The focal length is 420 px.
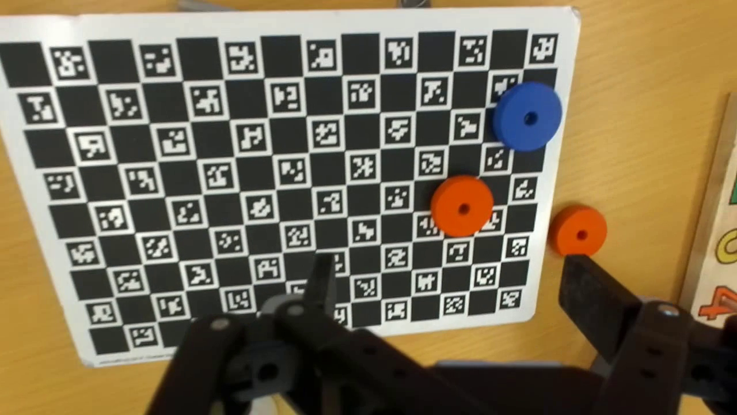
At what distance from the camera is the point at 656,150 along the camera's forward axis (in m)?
0.280

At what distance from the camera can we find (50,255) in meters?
0.236

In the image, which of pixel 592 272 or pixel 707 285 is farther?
pixel 707 285

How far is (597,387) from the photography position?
8.8 centimetres

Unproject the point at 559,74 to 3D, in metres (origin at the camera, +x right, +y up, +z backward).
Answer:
(0.106, 0.076, -0.236)

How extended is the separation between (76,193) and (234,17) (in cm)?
12.5

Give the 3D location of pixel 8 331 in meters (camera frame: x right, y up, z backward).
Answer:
(-0.223, -0.074, -0.260)

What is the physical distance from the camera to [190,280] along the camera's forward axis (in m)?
0.254

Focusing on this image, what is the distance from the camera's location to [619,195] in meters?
0.286

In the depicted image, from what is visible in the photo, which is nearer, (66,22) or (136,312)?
(66,22)

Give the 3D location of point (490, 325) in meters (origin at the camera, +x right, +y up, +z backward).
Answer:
(0.087, -0.084, -0.306)

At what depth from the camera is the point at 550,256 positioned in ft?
0.965

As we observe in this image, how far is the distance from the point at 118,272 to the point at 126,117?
9.2cm

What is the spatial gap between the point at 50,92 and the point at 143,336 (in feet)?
0.486

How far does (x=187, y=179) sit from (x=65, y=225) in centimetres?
7.1

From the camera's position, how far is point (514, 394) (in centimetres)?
8.7

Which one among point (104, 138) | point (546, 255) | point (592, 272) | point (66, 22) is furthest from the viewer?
point (546, 255)

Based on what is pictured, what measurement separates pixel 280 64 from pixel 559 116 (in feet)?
0.504

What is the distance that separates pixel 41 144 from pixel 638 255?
14.81 inches

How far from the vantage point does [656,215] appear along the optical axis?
0.296 metres

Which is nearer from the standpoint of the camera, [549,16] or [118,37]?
[118,37]

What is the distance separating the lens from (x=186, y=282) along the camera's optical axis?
25.3 cm

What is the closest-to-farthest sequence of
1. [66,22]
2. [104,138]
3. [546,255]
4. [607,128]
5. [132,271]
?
[66,22] < [104,138] < [132,271] < [607,128] < [546,255]
